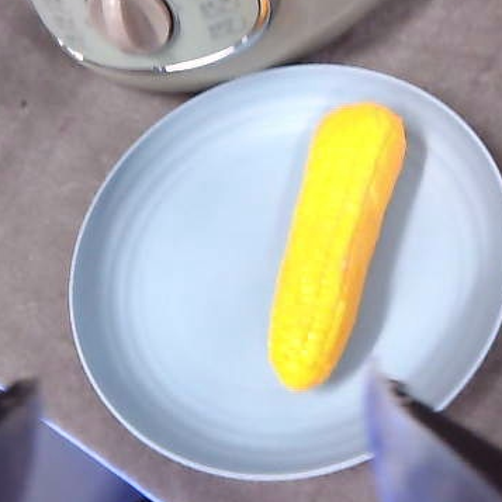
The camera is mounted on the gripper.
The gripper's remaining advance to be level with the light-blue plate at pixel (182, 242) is 193mm.
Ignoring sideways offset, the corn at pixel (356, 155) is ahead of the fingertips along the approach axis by 153mm.
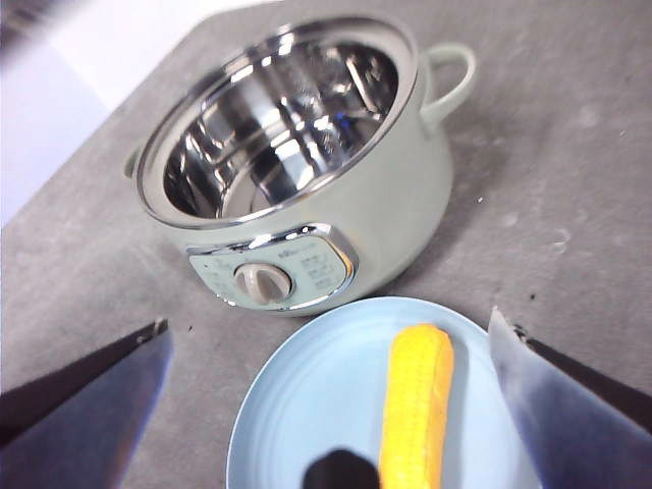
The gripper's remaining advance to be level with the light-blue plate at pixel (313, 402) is 155mm.
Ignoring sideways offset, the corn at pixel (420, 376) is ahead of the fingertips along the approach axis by 117mm.
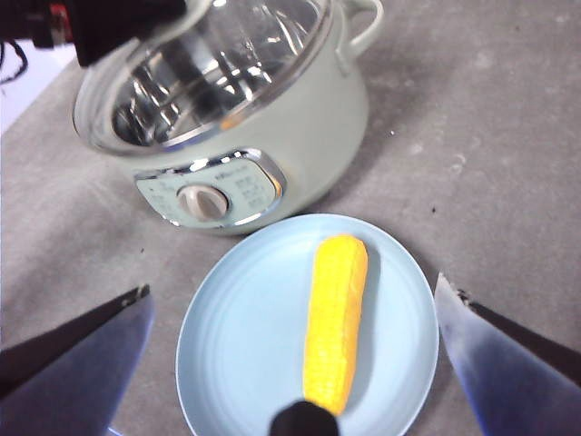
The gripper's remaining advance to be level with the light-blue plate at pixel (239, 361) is 147mm.
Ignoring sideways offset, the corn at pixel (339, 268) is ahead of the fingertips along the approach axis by 150mm.
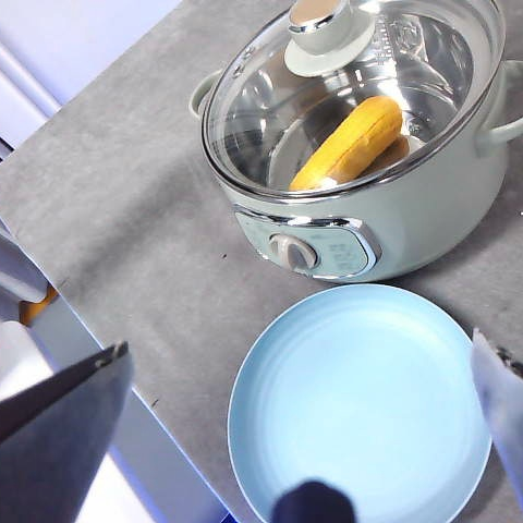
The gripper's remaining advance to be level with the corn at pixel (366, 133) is 317mm.
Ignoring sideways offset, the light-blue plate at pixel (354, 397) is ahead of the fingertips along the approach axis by 206mm.
